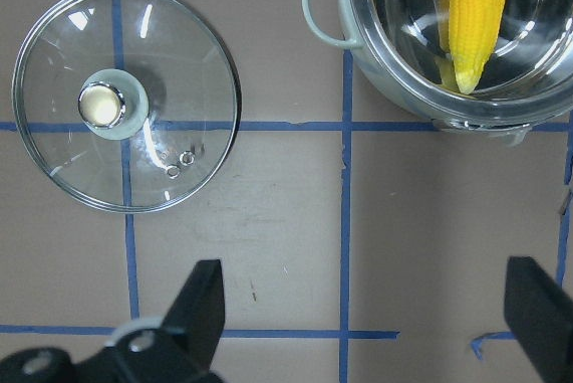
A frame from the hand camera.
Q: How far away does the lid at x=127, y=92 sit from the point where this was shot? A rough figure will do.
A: Roughly 0.44m.
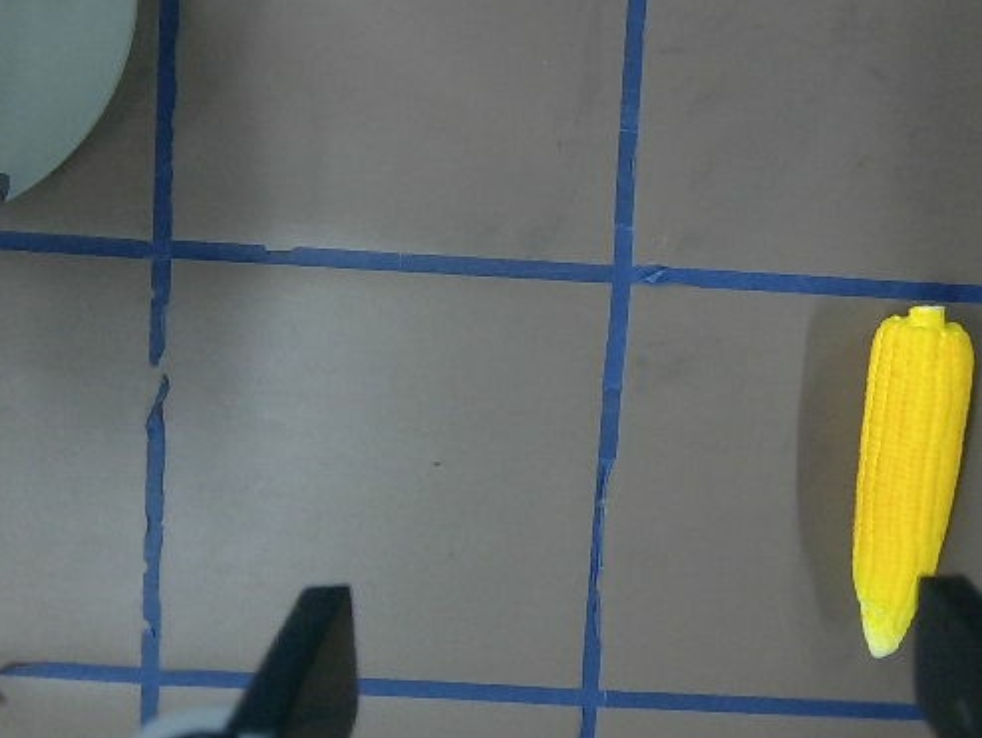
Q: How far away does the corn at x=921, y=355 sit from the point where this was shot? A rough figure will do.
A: Roughly 0.46m.
